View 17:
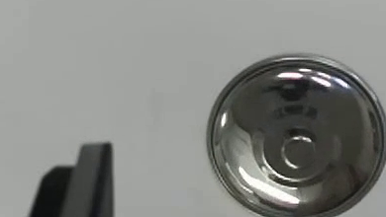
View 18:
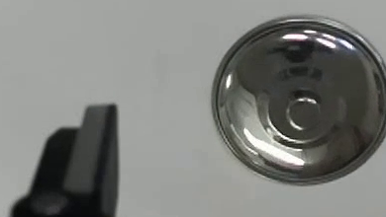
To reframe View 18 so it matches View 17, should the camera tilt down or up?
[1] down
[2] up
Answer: [2]
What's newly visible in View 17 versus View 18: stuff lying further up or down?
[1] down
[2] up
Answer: [2]
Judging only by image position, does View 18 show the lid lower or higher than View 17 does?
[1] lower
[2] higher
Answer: [2]
